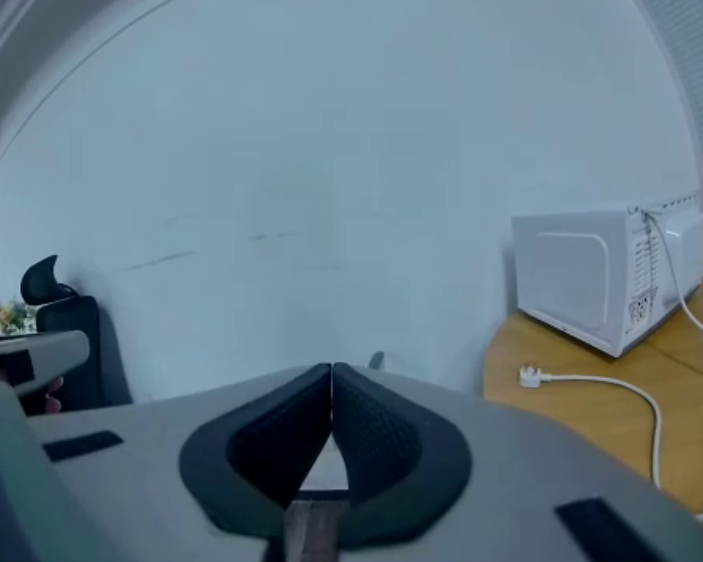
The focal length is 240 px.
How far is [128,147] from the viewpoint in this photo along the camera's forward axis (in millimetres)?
518

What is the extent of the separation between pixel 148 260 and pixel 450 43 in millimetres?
1145

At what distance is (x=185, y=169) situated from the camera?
0.544 m

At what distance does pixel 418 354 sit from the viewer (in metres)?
0.674

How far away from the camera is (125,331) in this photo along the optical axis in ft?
2.098

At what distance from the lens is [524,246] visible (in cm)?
49.0

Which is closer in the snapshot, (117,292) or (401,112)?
(401,112)

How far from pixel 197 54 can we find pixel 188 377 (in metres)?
1.064

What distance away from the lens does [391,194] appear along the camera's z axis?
58.0cm

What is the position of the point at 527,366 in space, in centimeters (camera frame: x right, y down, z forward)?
(31.8, 16.0, 37.7)

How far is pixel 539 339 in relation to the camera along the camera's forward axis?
0.437 m

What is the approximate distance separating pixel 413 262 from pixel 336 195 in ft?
0.867

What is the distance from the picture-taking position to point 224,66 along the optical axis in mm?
485

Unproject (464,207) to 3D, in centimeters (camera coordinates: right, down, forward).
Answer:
(30.5, -19.3, 59.1)

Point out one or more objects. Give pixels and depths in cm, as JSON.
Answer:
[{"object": "dustpan", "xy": [377, 362], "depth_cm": 67.0}]

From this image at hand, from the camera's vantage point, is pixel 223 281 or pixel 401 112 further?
pixel 223 281

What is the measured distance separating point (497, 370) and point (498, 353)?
5.8cm
